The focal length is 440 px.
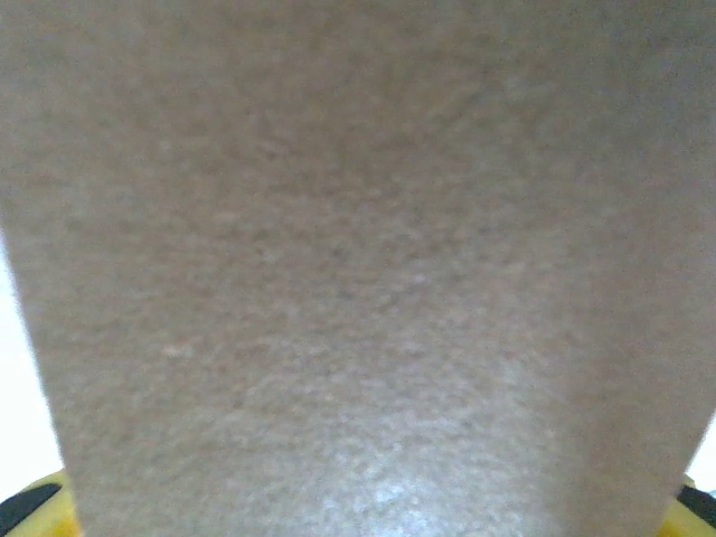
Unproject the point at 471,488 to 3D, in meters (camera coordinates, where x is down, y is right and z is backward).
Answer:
(0.026, 0.014, -0.052)

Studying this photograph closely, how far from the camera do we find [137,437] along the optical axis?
49 millimetres

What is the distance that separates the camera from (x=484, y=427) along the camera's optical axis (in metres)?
0.05

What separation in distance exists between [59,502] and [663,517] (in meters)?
0.08

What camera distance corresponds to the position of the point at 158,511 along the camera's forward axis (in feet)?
0.17

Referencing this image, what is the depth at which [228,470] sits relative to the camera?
0.164 ft

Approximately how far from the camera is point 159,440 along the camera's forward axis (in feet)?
0.16

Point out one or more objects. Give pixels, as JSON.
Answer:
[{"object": "cardboard", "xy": [358, 270]}]

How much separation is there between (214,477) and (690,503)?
6.2 centimetres

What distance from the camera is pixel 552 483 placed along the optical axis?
5.2 cm

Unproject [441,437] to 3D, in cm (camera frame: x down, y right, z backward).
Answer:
(1.9, 1.0, -4.9)

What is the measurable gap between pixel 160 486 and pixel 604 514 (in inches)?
2.21

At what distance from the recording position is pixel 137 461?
0.162ft

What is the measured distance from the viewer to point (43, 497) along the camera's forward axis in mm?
60
